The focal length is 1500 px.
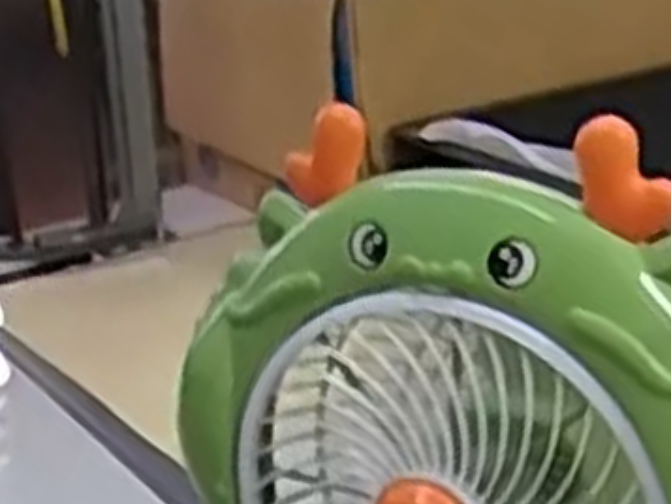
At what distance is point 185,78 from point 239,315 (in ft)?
2.626

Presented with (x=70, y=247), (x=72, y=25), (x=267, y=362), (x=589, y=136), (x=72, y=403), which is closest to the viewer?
(x=589, y=136)

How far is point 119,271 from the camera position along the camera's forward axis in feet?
4.415

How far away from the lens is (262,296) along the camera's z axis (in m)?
0.574

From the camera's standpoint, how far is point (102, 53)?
123.8 cm

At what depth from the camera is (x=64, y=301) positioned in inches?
52.04

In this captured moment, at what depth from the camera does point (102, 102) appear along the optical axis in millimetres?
1280

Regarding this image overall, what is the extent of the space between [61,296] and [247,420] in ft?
2.473

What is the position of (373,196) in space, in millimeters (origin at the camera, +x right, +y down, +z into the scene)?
(13, -20, 546)

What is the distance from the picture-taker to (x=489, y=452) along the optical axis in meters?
0.618

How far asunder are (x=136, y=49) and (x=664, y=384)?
0.829m

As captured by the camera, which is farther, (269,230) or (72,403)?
(72,403)

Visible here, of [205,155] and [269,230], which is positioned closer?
[269,230]

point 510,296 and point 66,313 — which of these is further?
point 66,313

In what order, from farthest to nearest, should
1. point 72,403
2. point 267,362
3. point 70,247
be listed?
point 70,247 > point 72,403 > point 267,362

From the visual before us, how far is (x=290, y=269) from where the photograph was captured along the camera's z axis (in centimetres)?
57.1

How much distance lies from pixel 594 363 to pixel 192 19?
2.850ft

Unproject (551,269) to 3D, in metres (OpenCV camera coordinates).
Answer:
(0.072, 0.006, 0.522)

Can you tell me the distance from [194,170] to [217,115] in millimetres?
73

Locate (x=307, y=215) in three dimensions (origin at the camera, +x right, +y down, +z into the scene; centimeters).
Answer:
(-1.1, -1.4, 57.0)

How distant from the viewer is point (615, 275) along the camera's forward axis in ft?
1.702

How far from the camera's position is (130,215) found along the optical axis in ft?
4.400

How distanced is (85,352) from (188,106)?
24.4cm
